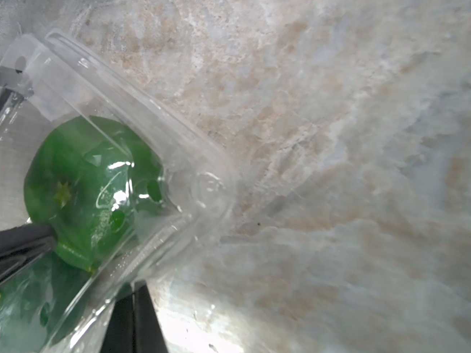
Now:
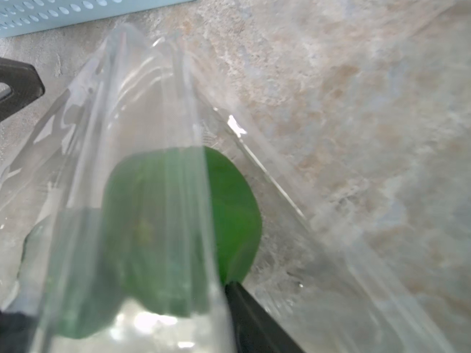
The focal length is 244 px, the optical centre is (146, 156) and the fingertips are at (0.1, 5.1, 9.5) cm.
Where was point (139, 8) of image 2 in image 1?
out of view
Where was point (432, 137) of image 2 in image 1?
[367, 83]
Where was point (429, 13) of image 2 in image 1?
out of view
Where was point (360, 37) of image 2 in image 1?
out of view
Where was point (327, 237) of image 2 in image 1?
[282, 181]
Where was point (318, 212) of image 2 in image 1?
[274, 159]
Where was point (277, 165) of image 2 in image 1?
[238, 119]
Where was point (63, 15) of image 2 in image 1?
out of view
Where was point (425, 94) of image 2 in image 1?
[362, 45]
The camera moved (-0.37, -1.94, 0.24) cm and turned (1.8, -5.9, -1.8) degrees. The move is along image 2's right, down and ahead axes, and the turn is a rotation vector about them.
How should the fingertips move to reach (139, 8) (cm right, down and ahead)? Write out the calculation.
Same point in image 1: out of view, so can't triangulate
Depth by eye: about 19.1 cm
Right of the camera: about -0.5 cm
Down from the camera: about -10.9 cm
Offset = (right, down, depth) - fingertips = (-0.5, -10.9, 19.1) - (0.1, 5.1, 9.5) = (-0.6, -16.0, 9.6) cm
Between the fingers? no
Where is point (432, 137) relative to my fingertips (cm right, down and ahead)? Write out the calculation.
Same point in image 1: (367, 83)
Lens distortion: small, but non-square pixels can throw off triangulation
Depth by eye: about 11.2 cm
Right of the camera = (x - centre x) * depth / focal length = (432 - 146) * 11.2 / 244 = 13.1 cm
Down from the camera = (y - centre y) * depth / focal length = (137 - 156) * 11.2 / 244 = -0.9 cm
Offset = (right, down, depth) - fingertips = (13.1, -0.9, 11.2) - (0.1, 5.1, 9.5) = (13.0, -6.0, 1.7) cm
Between the fingers? no
